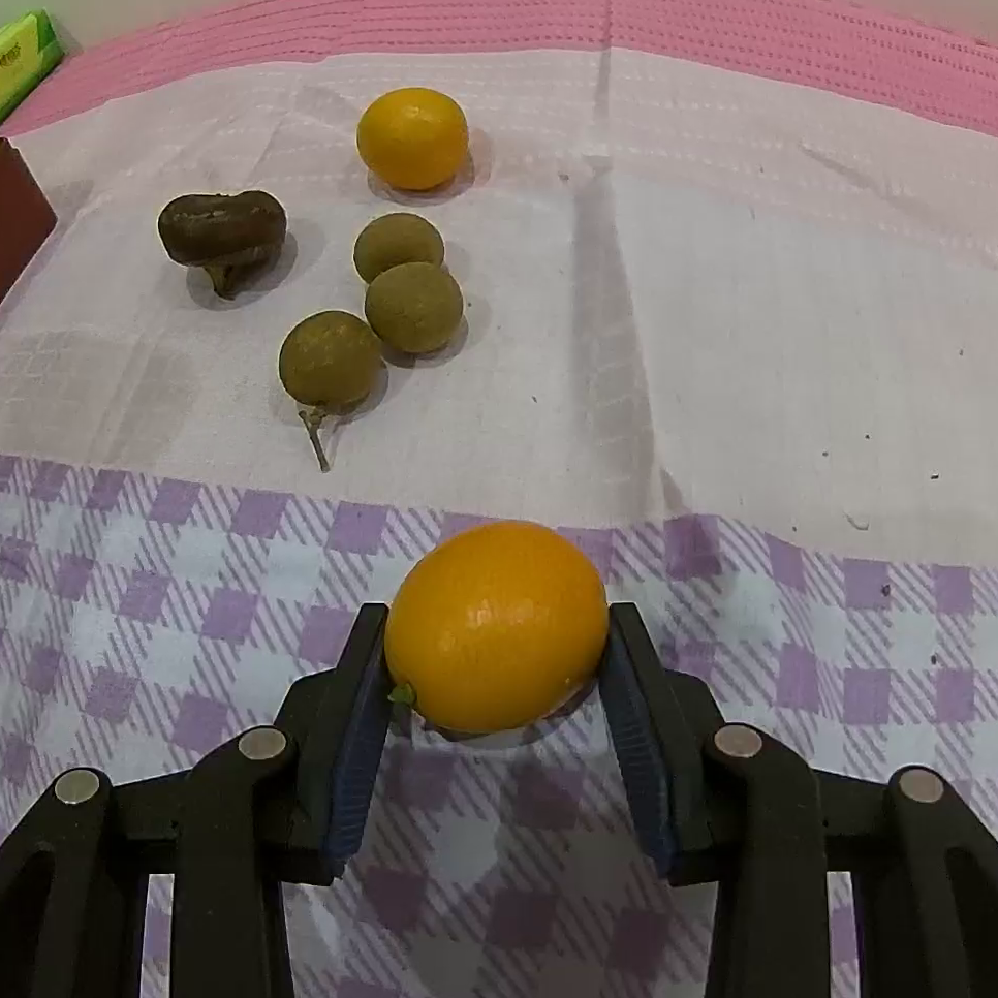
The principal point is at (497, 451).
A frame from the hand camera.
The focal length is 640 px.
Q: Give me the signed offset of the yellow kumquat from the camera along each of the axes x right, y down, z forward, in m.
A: (0.000, 0.028, 0.097)
